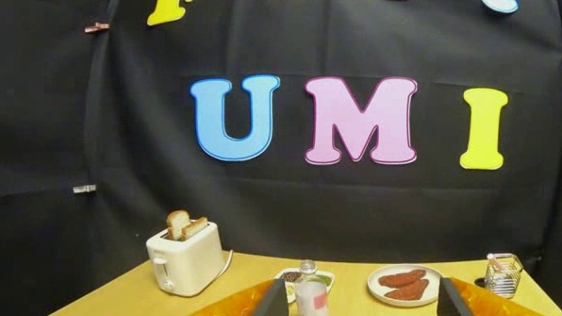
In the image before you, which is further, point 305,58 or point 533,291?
point 305,58

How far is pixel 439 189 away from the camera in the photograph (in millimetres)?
872

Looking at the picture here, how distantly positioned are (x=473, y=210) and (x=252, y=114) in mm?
815

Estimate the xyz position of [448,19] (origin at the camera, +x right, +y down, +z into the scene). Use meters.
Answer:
(0.518, -0.538, 0.814)

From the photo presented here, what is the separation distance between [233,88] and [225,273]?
2.163 feet

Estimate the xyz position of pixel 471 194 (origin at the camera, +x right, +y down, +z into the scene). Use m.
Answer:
(0.600, 0.141, 0.849)

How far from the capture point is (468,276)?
2.151 feet

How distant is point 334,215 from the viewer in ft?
3.155

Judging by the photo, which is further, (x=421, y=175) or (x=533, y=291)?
(x=421, y=175)

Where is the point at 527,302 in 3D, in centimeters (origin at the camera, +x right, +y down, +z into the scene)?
(53.5, 40.1, 46.8)

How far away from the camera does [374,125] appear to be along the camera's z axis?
0.905m

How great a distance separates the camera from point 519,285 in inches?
21.37

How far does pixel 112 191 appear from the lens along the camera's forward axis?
117.4cm

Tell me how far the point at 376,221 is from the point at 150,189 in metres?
0.851

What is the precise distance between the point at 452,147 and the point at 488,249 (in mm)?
449

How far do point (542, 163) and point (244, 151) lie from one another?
102.6 cm

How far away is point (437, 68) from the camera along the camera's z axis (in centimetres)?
84.3

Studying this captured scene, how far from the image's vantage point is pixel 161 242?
70.6 centimetres

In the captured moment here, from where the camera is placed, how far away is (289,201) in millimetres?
995

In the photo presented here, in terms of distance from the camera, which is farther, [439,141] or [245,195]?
[245,195]

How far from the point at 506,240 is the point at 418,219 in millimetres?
360
